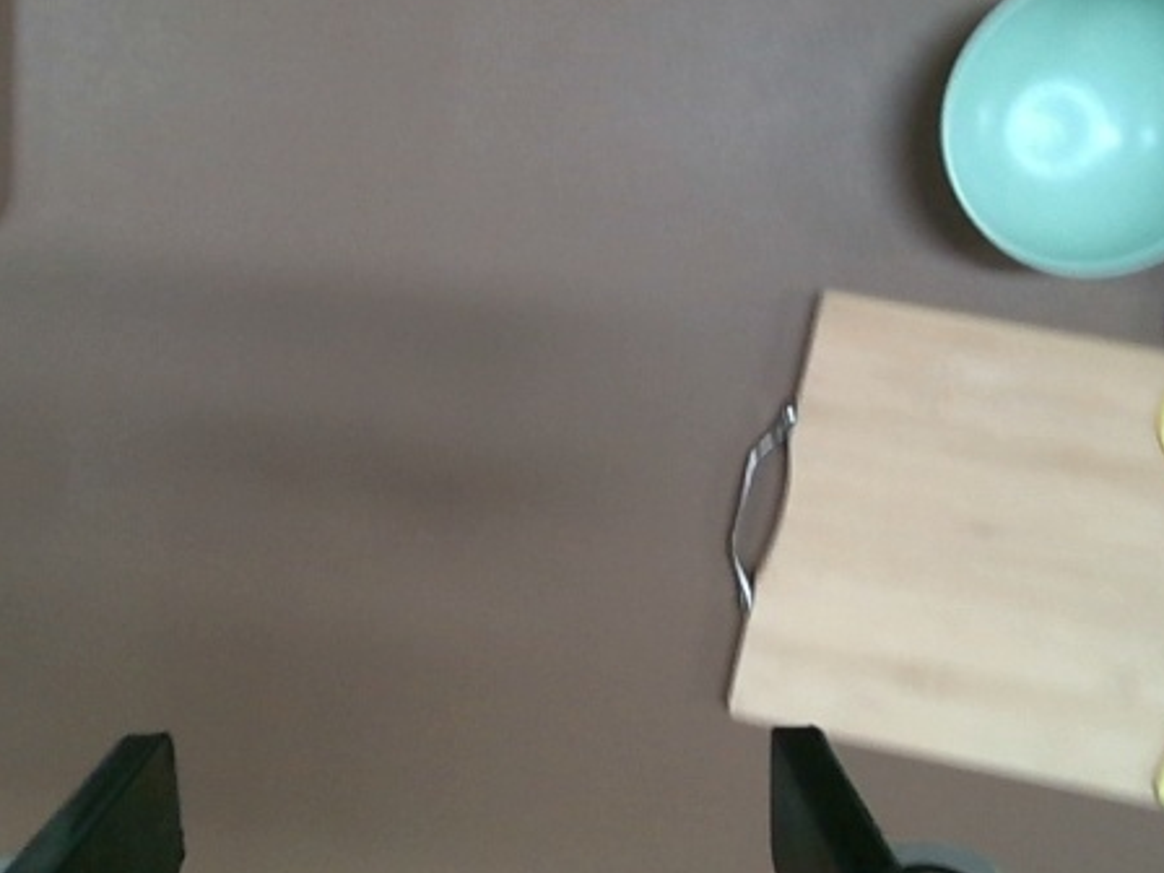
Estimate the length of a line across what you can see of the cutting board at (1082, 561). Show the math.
True size ≈ 23.7 cm
Endpoints: (1037, 781), (1128, 346)
Size in the image = √((1128 − 1037)² + (781 − 346)²) = 444 px
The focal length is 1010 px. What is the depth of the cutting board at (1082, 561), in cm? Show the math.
Distance from the camera = focal length × true size ÷ size in the image = 1010 × 23.7 ÷ 444 = 53.9 cm
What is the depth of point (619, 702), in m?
0.56
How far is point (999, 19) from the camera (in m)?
0.45
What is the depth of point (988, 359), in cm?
50.0
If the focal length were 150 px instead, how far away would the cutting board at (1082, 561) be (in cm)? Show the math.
Distance from the camera = focal length × true size ÷ size in the image = 150 × 23.7 ÷ 444 = 8.0 cm
